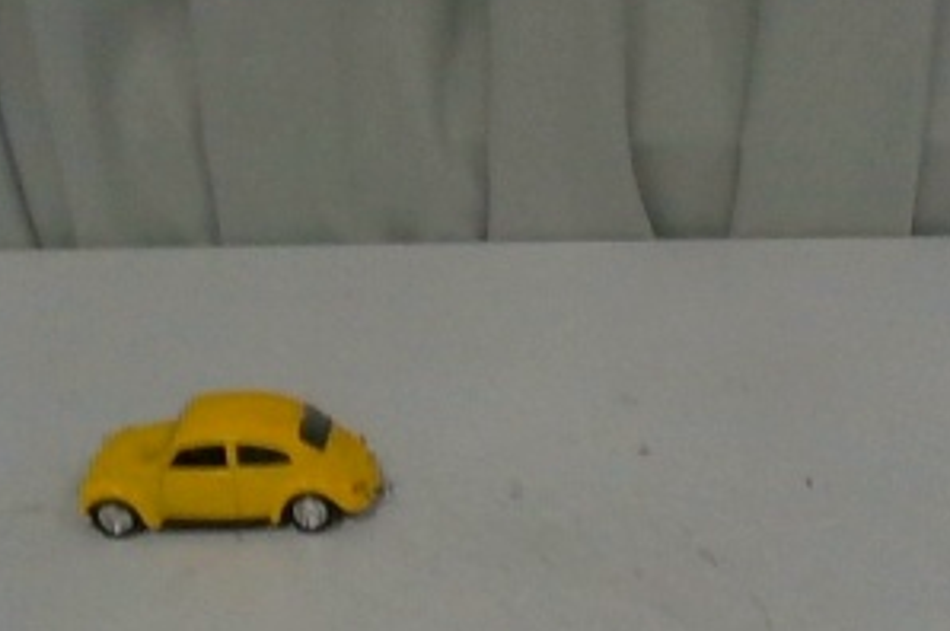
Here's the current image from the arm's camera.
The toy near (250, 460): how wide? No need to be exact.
50 mm
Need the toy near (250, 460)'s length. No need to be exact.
108 mm
